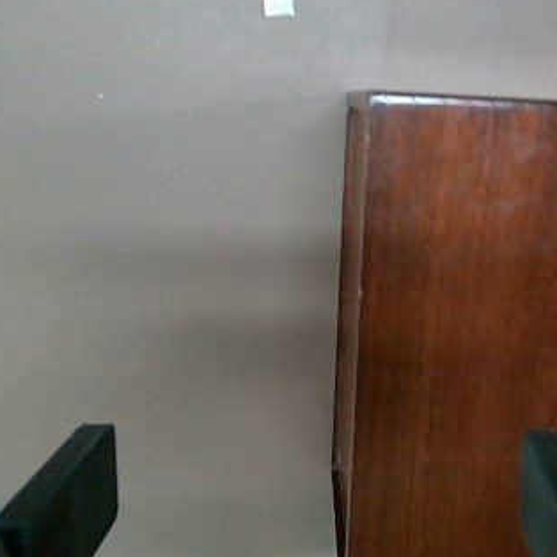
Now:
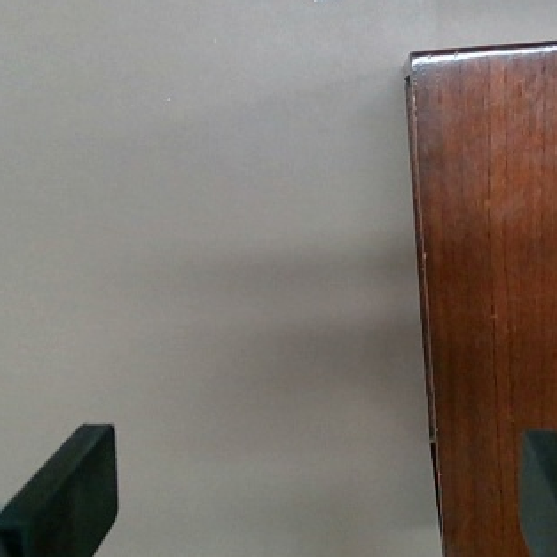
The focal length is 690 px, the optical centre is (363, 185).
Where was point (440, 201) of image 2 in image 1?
[382, 241]
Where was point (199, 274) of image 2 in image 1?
[112, 280]
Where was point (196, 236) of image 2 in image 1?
[113, 241]
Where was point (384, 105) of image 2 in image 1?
[323, 129]
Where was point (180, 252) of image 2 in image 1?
[94, 255]
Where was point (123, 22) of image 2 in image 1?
[61, 9]
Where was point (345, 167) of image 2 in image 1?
[277, 186]
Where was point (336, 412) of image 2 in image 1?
[239, 432]
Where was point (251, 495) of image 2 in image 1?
[140, 513]
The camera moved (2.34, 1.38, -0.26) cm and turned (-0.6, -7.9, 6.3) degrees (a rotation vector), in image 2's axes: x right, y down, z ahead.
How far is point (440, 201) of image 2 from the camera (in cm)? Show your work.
Match in image 1: (382, 241)
Lens distortion: small
With the camera's turn undone = (382, 241) rotated by (0.6, 7.9, -6.3) degrees = (484, 227)
Parallax in x = 484 - 440 = 44 px
Pixels from centre = 484 - 363 = 121 px
Depth = (focal length * move right - pixels from centre * move ahead) / parallax = (690 * 2.34 - 121 * (-0.26)) / 44 = (1614.6 - (-31.46)) / 44 = 1646.06 / 44 = 37.4 cm
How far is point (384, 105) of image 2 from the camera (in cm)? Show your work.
Match in image 1: (323, 129)
Lens distortion: small
With the camera's turn undone = (323, 129) rotated by (0.6, 7.9, -6.3) degrees = (412, 121)
Parallax in x = 412 - 384 = 28 px
Pixels from centre = 412 - 363 = 49 px
Depth = (focal length * move right - pixels from centre * move ahead) / parallax = (690 * 2.34 - 49 * (-0.26)) / 28 = (1614.6 - (-12.74)) / 28 = 1627.34 / 28 = 58.1 cm
